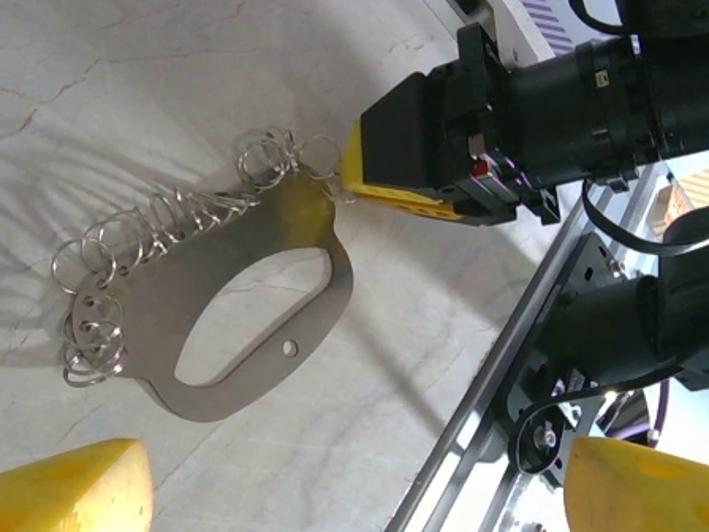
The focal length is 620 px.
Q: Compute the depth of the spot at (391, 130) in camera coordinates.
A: ~288 mm
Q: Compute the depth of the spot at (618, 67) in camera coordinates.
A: ~240 mm
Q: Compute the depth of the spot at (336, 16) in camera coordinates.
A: ~380 mm
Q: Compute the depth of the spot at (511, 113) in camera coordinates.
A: ~262 mm
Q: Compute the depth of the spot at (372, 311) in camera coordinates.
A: ~327 mm
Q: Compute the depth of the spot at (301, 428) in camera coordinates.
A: ~280 mm
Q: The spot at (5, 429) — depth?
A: ~208 mm
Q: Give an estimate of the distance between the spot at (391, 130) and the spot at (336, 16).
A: ~134 mm
